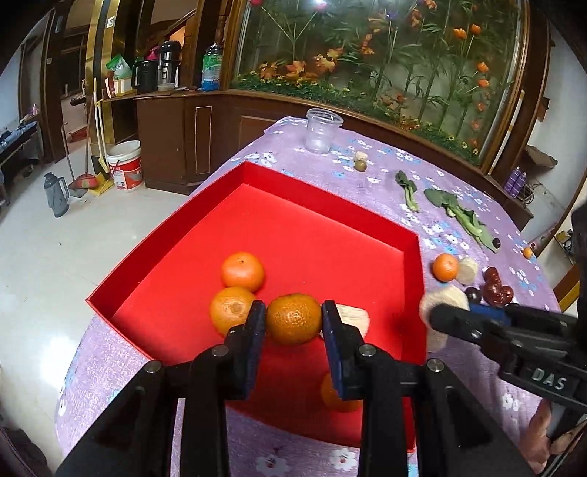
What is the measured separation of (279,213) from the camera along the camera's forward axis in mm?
261

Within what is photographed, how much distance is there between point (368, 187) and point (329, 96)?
1060mm

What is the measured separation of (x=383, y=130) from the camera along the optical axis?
114.5cm

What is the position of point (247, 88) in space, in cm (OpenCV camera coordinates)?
(-27.5, -90.9, 114.4)

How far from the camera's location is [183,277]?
6.72 inches

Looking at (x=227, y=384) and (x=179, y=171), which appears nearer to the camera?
(x=227, y=384)

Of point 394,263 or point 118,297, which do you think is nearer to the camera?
point 118,297

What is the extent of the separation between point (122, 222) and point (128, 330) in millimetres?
1476

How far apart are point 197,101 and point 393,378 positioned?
1.468 metres

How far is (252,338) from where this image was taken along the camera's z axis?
0.088 metres

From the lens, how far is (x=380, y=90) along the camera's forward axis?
3.504 feet

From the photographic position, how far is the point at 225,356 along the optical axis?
7.4cm

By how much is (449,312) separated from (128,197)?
1865mm

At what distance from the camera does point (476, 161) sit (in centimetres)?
111.5

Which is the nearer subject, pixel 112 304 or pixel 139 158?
pixel 112 304

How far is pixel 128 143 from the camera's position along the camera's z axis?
1346 mm

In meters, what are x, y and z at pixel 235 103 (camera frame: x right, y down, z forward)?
(-0.346, -0.821, 1.171)

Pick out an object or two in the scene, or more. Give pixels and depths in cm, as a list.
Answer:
- mandarin (294, 318): 10.8 cm
- red box (413, 264): 22.6 cm
